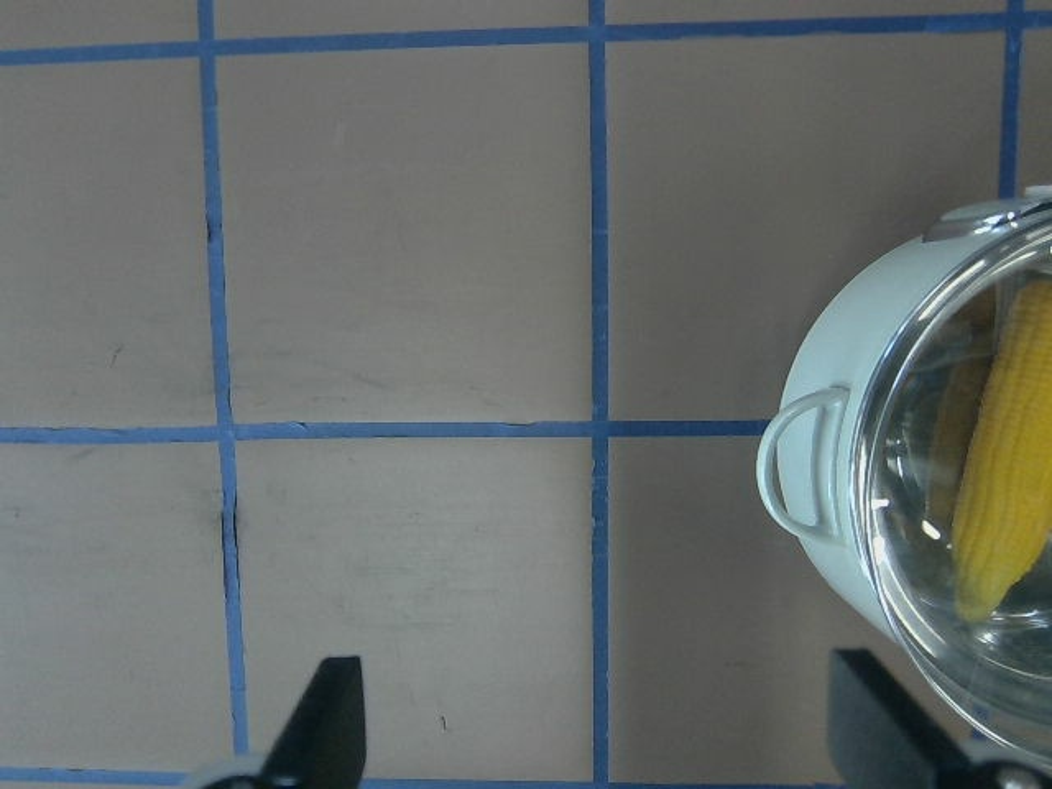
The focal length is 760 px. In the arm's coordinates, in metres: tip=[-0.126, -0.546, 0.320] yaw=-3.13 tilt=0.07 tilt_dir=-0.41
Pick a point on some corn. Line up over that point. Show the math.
Corn: at (1011, 462)
Spot straight below the gripper: (582, 449)
Gap right in the picture ≈ 0.213 m
Gap up in the picture ≈ 0.006 m
Picture right, in the arm's axes = (cos(yaw), sin(yaw)) = (cos(-3.13), sin(-3.13)) = (-1.000, -0.012)
Picture up, in the arm's axes = (-sin(yaw), cos(yaw)) = (0.012, -1.000)
Move = gap right × picture right + gap up × picture up = 0.213 × (-1.000, -0.012) + 0.006 × (0.012, -1.000) = (-0.213, -0.009) m
Goal = tip + move = (-0.126, -0.546) + (-0.213, -0.009) = (-0.339, -0.555) m
Length of the move = √((-0.213)² + (-0.009)²) = 0.213 m
Lined up already (within 0.02 m)? 0.213 ≥ 0.02, so no
